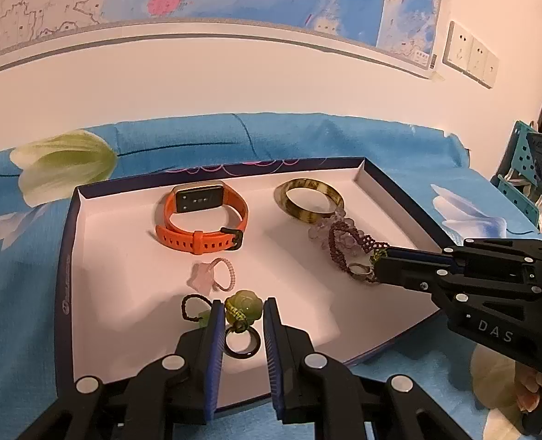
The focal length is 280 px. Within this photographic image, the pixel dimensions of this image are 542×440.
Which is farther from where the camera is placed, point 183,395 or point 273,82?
point 273,82

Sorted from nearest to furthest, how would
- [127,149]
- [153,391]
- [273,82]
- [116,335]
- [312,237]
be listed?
[153,391] < [116,335] < [312,237] < [127,149] < [273,82]

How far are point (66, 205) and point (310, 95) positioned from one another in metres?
0.308

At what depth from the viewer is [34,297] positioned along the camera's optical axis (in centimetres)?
13.7

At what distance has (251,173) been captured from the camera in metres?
0.260

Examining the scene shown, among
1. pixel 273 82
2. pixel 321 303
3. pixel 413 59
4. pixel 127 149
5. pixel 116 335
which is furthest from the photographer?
pixel 413 59

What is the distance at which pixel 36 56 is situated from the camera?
17.1 cm

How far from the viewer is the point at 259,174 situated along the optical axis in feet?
0.866

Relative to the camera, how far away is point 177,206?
22.0cm

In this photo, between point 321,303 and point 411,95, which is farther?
point 411,95

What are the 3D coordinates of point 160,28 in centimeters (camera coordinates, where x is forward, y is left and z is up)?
(21.9, 10.3, 19.2)

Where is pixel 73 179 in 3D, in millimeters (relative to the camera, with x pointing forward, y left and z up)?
(247, 208, 47)

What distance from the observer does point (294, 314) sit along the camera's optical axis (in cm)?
17.6

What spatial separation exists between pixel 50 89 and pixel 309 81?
30.1 cm

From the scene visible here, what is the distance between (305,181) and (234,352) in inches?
7.40

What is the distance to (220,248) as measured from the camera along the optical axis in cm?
19.9

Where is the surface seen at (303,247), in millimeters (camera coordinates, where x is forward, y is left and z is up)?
(223, -26, -21)

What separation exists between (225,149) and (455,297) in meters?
0.264

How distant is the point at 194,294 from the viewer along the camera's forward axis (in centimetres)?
17.3

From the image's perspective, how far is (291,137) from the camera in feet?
1.105

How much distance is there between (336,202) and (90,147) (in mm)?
257

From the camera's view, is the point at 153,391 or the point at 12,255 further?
the point at 12,255

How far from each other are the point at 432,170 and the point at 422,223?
22.1 cm
